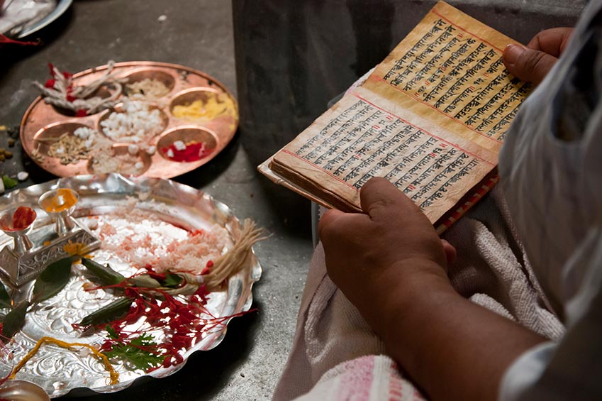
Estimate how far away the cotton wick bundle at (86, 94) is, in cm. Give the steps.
Opposite edges: (34, 84), (127, 80)
True size ≈ 20.6 cm
Size in pixels = √((127 − 34)² + (84 − 80)²) = 93 px
Focal length ≈ 610 px
Depth = focal length × true size / size in pixels = 610 × 20.6 / 93 = 135.1 cm
